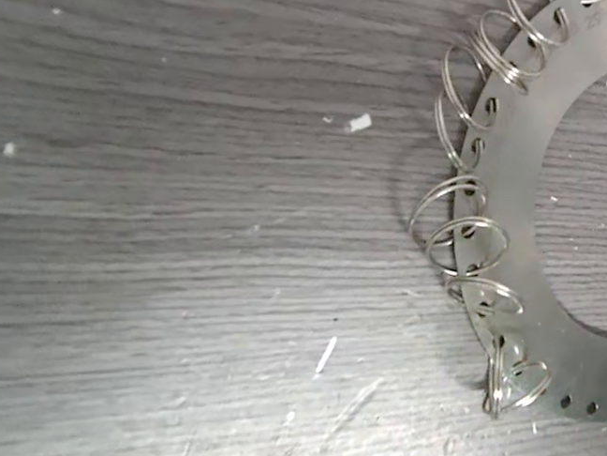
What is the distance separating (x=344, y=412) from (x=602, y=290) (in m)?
0.090

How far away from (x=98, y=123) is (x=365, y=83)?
0.197ft

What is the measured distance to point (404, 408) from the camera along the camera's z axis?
0.180 metres

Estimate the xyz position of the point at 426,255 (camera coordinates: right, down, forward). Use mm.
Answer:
(35, 7, 174)

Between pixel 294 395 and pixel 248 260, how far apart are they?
36 mm

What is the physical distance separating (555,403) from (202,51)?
5.54 inches

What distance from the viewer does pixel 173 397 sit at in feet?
0.544

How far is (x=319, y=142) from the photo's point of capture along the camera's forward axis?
0.164 meters

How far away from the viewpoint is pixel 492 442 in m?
0.188

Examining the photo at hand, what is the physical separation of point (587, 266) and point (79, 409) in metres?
0.141

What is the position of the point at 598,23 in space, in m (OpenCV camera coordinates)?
(0.088, -0.059, 0.173)

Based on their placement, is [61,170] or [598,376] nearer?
[61,170]

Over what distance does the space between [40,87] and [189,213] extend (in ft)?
0.121

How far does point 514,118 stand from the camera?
0.569 feet

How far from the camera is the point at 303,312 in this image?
169mm

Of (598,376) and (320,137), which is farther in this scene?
(598,376)

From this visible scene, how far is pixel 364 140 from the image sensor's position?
16.6 centimetres

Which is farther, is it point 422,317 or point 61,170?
point 422,317

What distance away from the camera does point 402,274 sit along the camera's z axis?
0.570ft

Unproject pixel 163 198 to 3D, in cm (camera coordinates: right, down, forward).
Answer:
(-2.9, -0.7, 15.9)

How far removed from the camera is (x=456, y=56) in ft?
0.552
